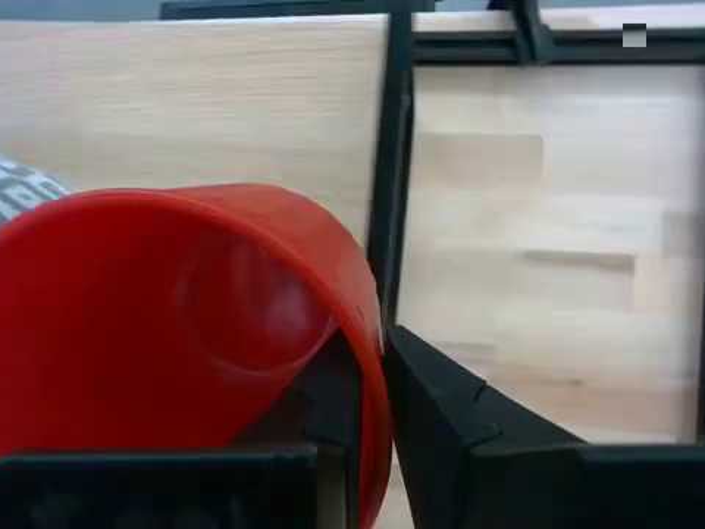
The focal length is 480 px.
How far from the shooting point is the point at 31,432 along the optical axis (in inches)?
4.22

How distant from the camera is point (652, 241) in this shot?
1.181ft

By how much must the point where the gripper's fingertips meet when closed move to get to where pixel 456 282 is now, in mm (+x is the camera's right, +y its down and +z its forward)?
(74, -4, 272)

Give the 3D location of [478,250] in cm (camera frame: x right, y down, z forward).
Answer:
(9.8, -1.1, 37.9)

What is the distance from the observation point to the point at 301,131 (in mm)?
243

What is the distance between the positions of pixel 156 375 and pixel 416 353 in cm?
9.1

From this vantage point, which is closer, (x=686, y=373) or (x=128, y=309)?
(x=128, y=309)

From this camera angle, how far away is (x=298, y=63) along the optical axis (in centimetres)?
24.3

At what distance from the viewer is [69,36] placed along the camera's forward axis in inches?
10.36

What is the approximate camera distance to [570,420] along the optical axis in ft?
1.217

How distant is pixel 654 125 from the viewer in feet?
1.173

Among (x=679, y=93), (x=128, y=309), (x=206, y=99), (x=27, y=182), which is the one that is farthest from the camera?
(x=679, y=93)

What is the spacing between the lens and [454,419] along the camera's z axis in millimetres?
67

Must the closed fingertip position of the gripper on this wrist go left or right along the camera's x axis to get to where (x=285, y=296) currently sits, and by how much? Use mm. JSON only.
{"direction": "left", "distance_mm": 30}

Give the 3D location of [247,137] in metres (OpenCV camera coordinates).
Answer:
(-0.055, -0.066, 0.248)

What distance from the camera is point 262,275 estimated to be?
160mm

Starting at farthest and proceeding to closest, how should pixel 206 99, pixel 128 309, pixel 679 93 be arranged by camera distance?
pixel 679 93
pixel 206 99
pixel 128 309

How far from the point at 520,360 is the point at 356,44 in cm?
26.4

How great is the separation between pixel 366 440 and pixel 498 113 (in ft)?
1.132

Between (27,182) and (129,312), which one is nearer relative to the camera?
(129,312)

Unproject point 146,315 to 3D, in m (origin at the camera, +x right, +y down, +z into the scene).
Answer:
(-0.063, 0.016, 0.144)

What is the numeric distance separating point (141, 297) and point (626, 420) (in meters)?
0.367

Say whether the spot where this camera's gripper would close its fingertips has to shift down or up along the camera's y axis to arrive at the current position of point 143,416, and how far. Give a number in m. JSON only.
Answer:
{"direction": "down", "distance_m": 0.025}

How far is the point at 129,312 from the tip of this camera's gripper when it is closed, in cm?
7.9

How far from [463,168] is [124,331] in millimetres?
303

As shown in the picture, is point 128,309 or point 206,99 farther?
point 206,99
